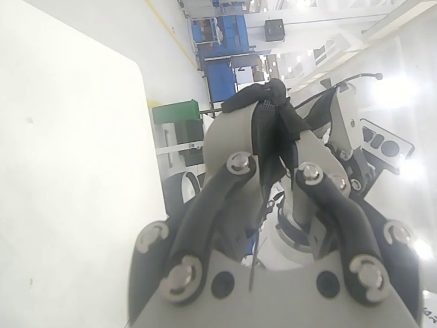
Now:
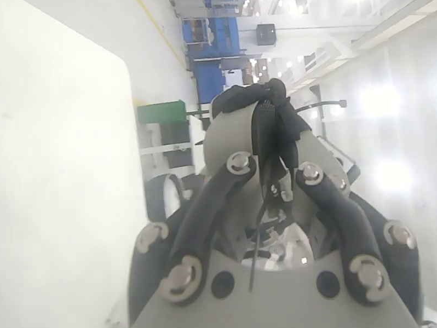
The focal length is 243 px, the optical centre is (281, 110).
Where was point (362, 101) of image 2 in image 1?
[375, 92]
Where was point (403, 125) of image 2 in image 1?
[418, 115]
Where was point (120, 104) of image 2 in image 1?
[135, 105]
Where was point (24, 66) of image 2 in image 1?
[43, 72]
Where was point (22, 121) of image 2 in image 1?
[44, 125]
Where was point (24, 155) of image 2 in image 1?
[48, 157]
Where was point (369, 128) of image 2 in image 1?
[383, 120]
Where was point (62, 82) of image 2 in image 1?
[79, 86]
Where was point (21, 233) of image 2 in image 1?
[49, 230]
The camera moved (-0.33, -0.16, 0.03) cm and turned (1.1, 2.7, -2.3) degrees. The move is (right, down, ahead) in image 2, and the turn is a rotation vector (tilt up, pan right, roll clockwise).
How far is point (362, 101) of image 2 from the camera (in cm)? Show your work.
In image 1: (375, 92)
Lens distortion: small
Without the rotation = (375, 92) rotated by (-1.1, -2.7, 2.3) degrees = (363, 100)
Disparity in x = 363 - 362 = 1 px, too small to triangulate
Depth by eye: about 491.1 cm
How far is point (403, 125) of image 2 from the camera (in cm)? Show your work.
In image 1: (418, 115)
Lens distortion: small
Without the rotation = (418, 115) rotated by (-1.1, -2.7, 2.3) degrees = (403, 125)
Disparity in x = 403 - 403 = 0 px, too small to triangulate
Depth by eye: about 382.2 cm
